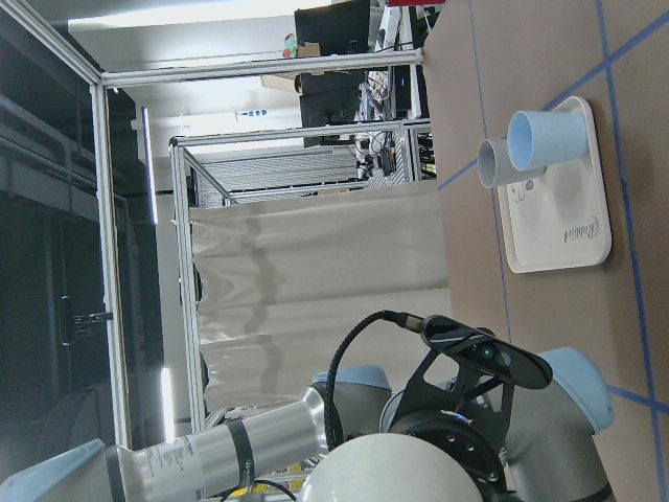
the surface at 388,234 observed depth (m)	1.94
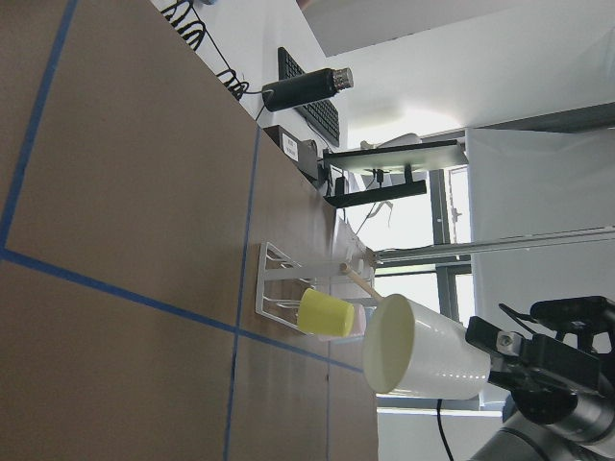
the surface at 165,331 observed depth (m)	0.58
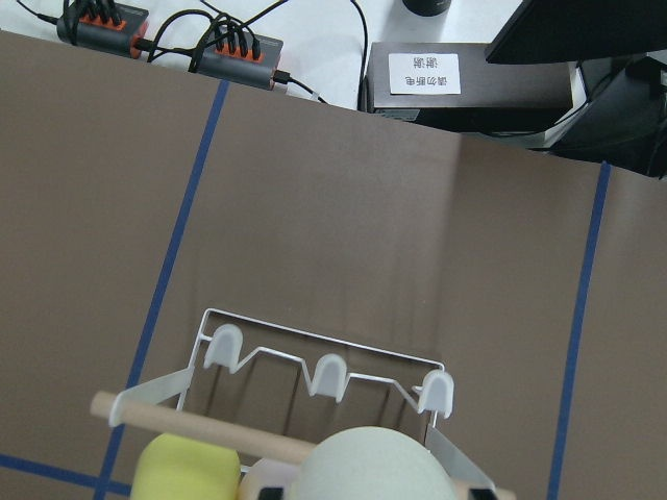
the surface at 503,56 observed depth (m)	0.47
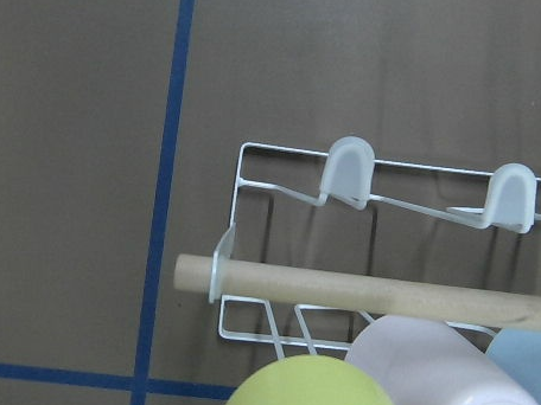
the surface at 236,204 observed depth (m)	0.38
